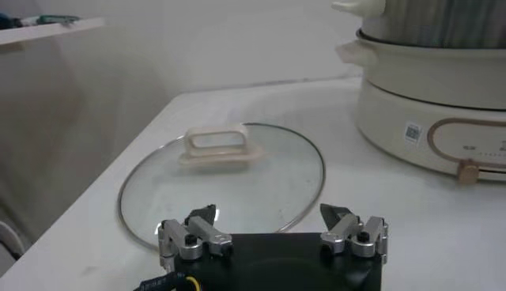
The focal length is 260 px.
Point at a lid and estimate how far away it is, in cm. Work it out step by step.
Pixel: (247, 168)
Endpoints: (118, 197), (324, 167)
Apparent size = sqrt((324 - 118)^2 + (197 - 167)^2) = 208 px
Actual size ≈ 28.0 cm
Distance = focal length * actual size / apparent size = 260 * 28.0 / 208 = 35.0 cm
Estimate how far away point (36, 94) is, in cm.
75.7
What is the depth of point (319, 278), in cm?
13.2
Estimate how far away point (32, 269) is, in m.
0.264
